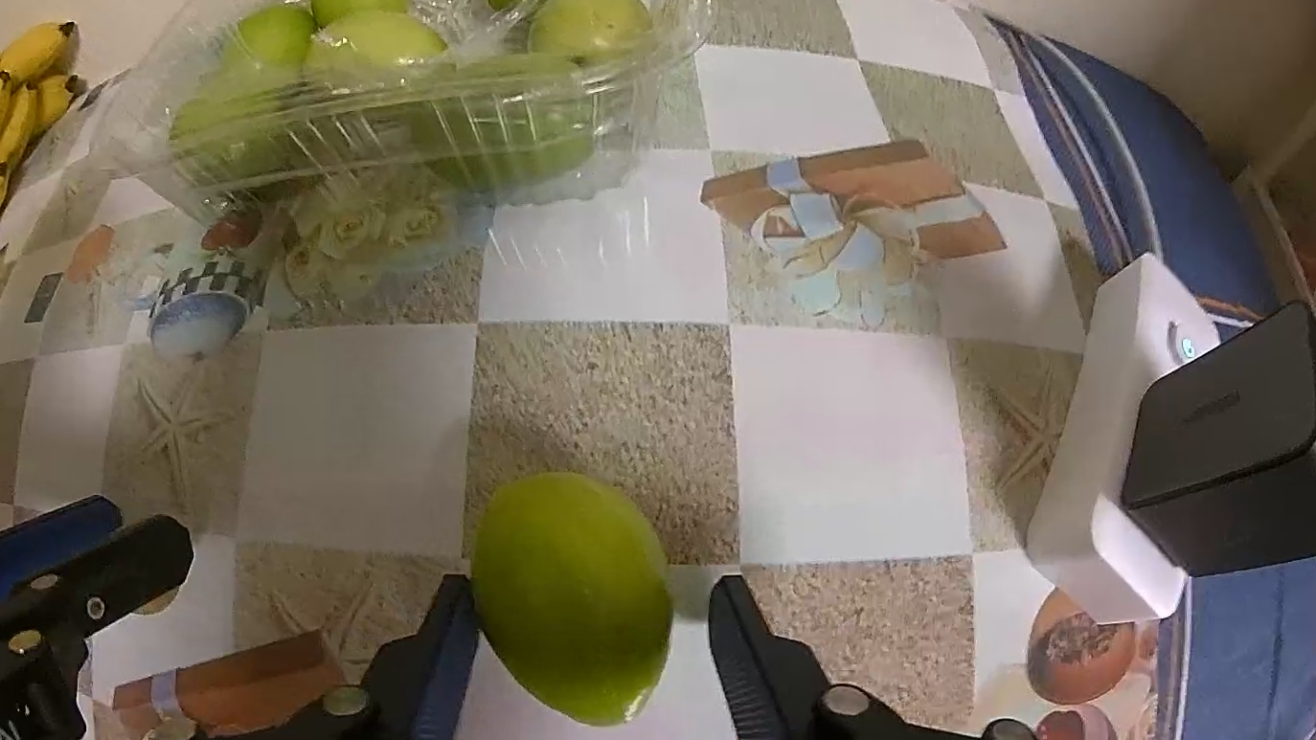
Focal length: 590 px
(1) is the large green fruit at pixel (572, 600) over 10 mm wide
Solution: yes
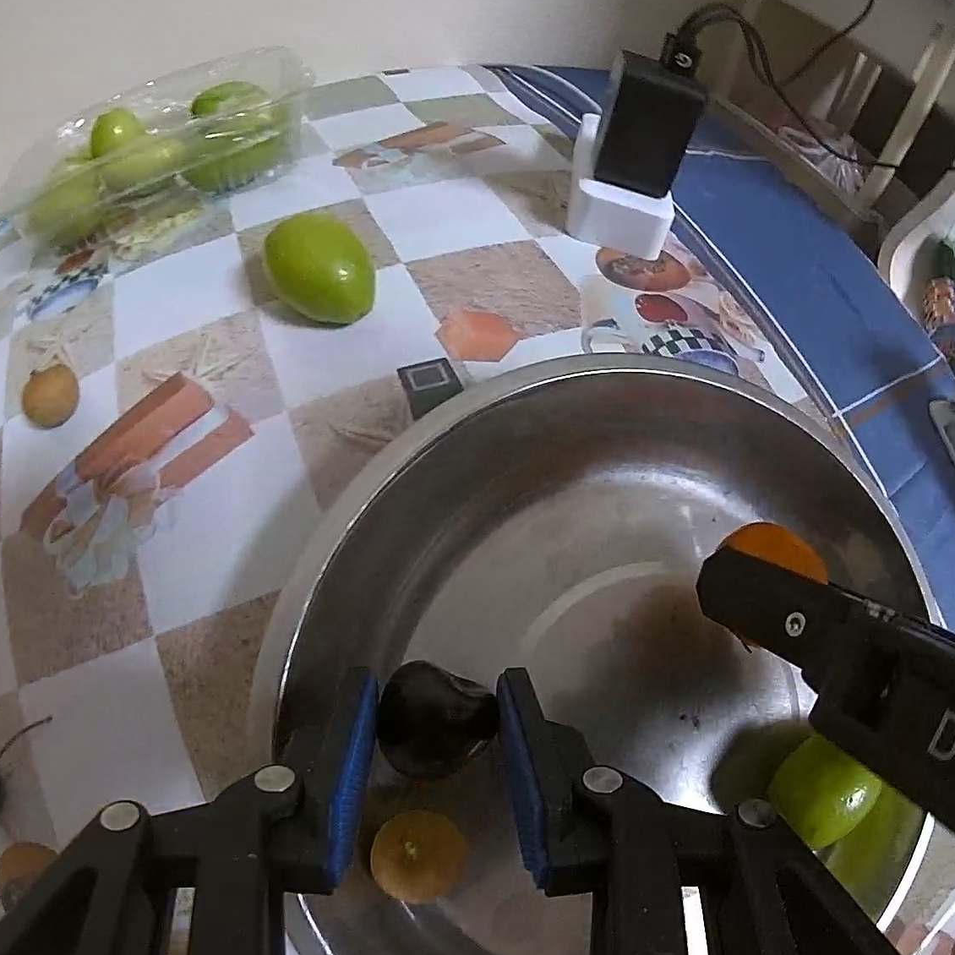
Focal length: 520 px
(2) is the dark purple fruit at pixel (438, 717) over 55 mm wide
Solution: no
